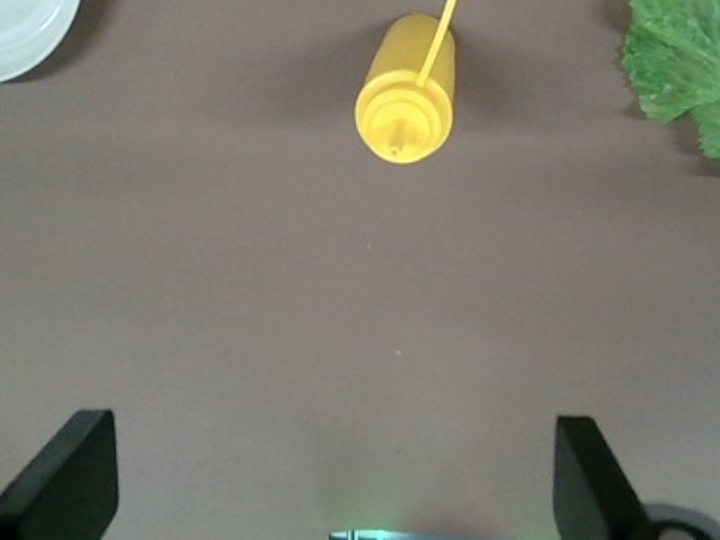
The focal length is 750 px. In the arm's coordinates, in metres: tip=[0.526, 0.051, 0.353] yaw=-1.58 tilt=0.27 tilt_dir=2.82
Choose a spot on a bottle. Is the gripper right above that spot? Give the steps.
Bottle: pixel (407, 90)
Where the gripper would land: (400, 133)
Gap right in the image ≈ 0.004 m
Gap up in the image ≈ 0.020 m
Image right, in the arm's axes = (cos(yaw), sin(yaw)) = (cos(-1.58), sin(-1.58)) = (-0.009, -1.000)
Image up, in the arm's axes = (-sin(yaw), cos(yaw)) = (1.000, -0.009)
Move = gap right × image right + gap up × image up = 0.004 × (-0.009, -1.000) + 0.020 × (1.000, -0.009) = (0.020, -0.004) m
Target = tip + move = (0.526, 0.051) + (0.020, -0.004) = (0.546, 0.047) m
Length of the move = √(0.020² + (-0.004)²) = 0.02040 m
Lined up (within 0.02 m)? 0.02040 ≥ 0.02, so no
